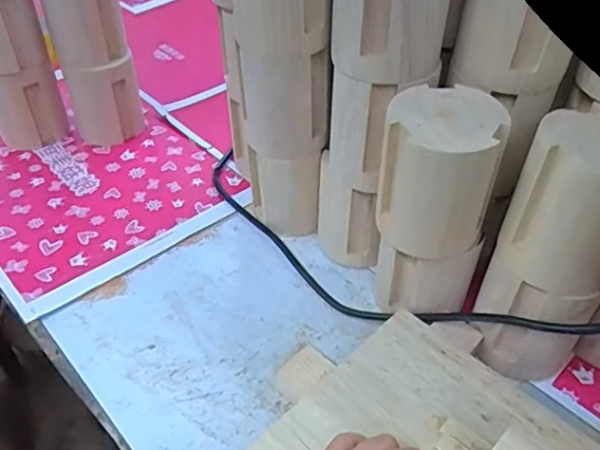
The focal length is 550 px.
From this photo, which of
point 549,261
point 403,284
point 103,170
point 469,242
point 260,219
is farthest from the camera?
point 103,170

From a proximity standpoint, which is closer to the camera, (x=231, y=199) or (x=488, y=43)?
(x=488, y=43)

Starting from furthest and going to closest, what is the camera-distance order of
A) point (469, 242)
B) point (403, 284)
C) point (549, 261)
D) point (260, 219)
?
point (260, 219) → point (403, 284) → point (469, 242) → point (549, 261)

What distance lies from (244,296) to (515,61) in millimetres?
295

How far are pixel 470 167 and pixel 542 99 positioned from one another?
0.324ft

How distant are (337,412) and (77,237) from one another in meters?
0.319

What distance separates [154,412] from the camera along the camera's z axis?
41.3 centimetres

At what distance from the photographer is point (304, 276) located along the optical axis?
20.56 inches

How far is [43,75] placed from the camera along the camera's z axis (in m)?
0.618

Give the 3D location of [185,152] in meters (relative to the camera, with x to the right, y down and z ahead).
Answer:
(-0.139, -0.088, 0.664)

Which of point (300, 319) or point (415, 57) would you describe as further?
point (300, 319)

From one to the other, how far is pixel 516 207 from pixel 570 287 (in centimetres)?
6.3

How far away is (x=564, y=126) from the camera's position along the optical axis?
0.347 metres

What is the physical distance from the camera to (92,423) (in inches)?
42.40

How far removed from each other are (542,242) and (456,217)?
57 millimetres

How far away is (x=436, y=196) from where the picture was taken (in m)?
0.362

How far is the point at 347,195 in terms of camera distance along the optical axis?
1.546 ft

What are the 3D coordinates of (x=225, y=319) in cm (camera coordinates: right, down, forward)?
(-6.5, 8.3, 48.0)

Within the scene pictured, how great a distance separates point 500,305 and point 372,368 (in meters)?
0.106

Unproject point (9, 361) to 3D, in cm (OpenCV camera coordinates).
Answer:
(-64.2, 30.1, 120.9)

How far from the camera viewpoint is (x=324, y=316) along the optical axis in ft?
1.582

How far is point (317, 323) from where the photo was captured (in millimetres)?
477

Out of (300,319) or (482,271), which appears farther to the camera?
(300,319)
